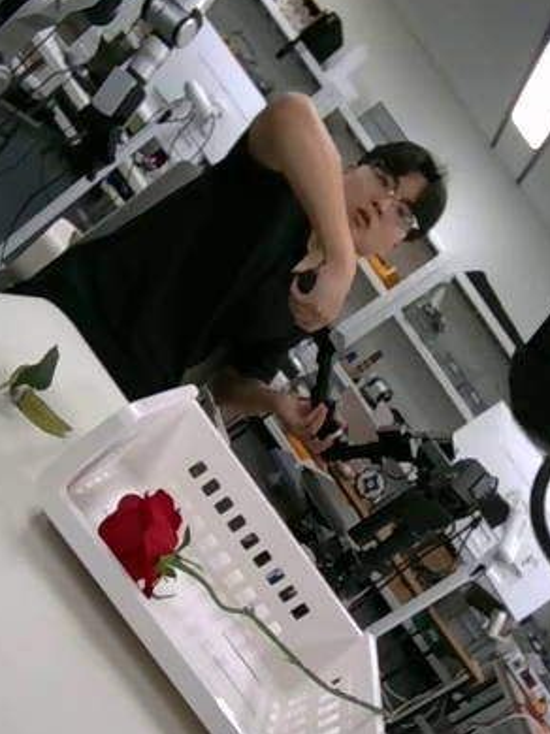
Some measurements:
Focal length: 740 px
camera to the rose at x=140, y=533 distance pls 1.9 ft
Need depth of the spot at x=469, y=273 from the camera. 18.9 ft
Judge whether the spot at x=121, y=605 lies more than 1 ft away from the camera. Yes
